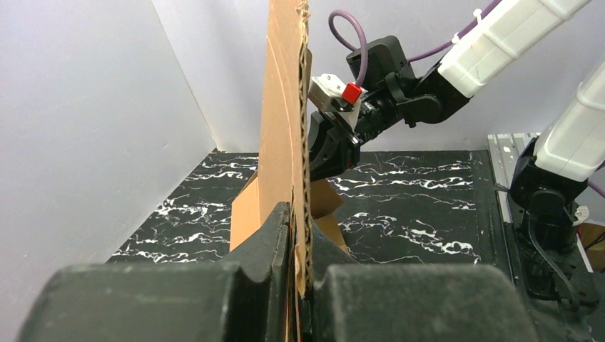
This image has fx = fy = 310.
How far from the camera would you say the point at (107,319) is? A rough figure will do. I'd say 1 inch.
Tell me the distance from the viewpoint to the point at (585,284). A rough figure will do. It's roughly 15 inches from the lens.
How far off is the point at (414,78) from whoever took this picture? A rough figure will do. Depth: 17 inches.
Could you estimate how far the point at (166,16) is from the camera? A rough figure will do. It's roughly 30 inches from the lens.
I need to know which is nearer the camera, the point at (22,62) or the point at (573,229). Closer: the point at (573,229)
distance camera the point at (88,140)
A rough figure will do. Approximately 25 inches.
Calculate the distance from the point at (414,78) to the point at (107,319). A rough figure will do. Approximately 18 inches.
